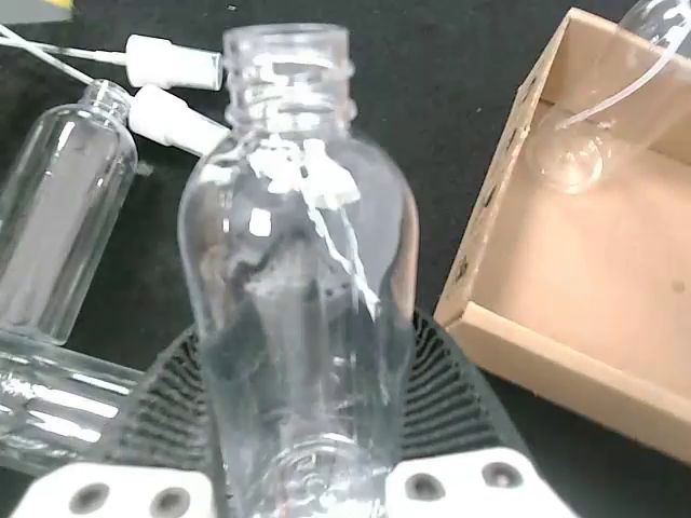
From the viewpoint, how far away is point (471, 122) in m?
0.24

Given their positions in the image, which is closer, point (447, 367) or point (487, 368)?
point (447, 367)

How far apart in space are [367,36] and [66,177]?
0.534 feet

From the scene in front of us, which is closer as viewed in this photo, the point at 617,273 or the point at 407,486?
the point at 407,486

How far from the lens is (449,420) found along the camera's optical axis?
119 mm

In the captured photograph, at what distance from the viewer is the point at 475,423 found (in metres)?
0.12

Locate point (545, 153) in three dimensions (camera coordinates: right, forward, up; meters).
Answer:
(0.104, 0.249, 0.051)

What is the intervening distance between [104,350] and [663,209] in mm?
266

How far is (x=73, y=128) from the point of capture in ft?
0.66

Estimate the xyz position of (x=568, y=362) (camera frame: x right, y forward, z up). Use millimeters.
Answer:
(76, 164, -36)

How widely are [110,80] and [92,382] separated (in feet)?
0.48

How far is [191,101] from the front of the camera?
242 mm

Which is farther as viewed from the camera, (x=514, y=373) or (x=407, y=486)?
(x=514, y=373)

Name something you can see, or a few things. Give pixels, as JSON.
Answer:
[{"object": "clear open bottle", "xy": [303, 248]}]

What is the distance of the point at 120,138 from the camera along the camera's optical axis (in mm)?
209

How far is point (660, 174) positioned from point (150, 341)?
0.846 feet

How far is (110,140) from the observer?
0.20 m

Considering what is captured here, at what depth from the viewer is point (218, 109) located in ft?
0.79
